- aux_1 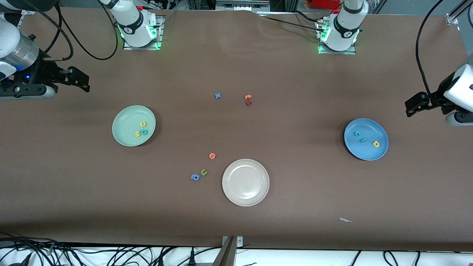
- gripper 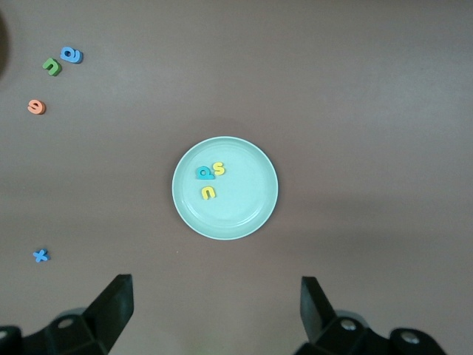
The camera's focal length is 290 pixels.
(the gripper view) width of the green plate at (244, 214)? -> Approximately 20.0cm
